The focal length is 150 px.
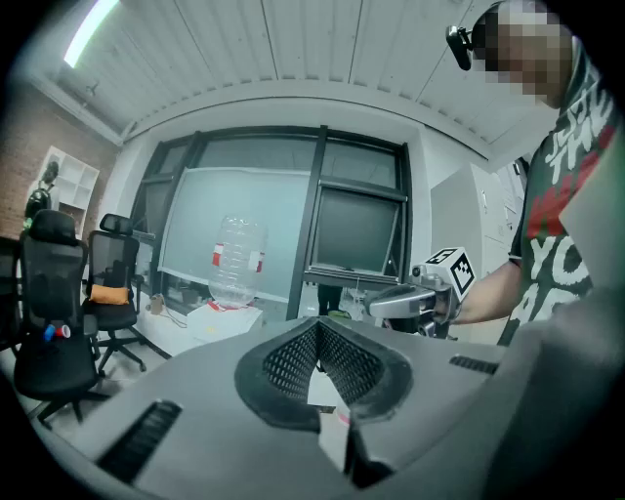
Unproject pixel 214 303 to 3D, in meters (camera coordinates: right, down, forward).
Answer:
(-0.483, 0.264, 0.608)

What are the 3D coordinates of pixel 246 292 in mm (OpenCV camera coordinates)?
(-331, 215, 665)

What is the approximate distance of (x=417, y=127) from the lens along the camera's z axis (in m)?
1.05

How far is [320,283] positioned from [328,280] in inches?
2.73

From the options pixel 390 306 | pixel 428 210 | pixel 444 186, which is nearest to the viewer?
pixel 390 306

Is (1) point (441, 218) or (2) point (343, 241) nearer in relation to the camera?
(1) point (441, 218)

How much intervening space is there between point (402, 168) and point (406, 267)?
3.527 feet

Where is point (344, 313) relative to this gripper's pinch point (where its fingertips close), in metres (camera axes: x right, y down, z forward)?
(0.266, 0.552, 1.171)

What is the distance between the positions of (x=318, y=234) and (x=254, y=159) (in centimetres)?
115.3

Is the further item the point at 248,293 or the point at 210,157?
the point at 210,157

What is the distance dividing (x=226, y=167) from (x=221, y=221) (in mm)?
651

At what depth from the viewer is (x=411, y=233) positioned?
1194mm

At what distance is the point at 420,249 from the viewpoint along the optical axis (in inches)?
41.73

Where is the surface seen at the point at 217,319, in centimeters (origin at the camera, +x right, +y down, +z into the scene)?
(-43.4, 31.9, 55.2)

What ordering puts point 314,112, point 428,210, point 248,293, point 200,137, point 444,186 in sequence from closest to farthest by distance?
point 248,293 → point 444,186 → point 428,210 → point 314,112 → point 200,137

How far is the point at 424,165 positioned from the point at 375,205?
59.7cm

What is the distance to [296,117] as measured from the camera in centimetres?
126.2

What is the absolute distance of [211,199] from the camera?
4.518ft

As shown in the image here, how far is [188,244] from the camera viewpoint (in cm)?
134.3

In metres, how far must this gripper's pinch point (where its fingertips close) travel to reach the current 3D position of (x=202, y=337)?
0.74

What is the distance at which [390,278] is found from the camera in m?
1.19

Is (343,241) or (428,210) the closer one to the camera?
(428,210)

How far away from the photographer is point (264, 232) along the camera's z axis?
2.345ft

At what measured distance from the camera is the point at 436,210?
91.0 centimetres

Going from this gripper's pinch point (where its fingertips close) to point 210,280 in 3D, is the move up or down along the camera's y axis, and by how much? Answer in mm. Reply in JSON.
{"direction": "down", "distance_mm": 101}

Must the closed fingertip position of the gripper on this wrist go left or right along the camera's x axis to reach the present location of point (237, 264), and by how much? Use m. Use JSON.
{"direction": "left", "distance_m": 0.356}

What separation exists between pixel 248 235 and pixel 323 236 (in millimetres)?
834
